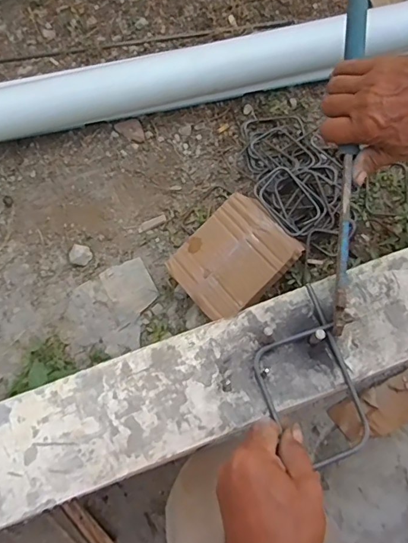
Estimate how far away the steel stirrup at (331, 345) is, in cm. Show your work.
Edges: (305, 286), (366, 444)
Actual span ≈ 15.4 cm
Apparent span = √((366 − 305)² + (444 − 286)²) = 169 px
Focal length ≈ 470 px
Depth = focal length × actual span ÷ apparent span = 470 × 15.4 ÷ 169 = 42.8 cm
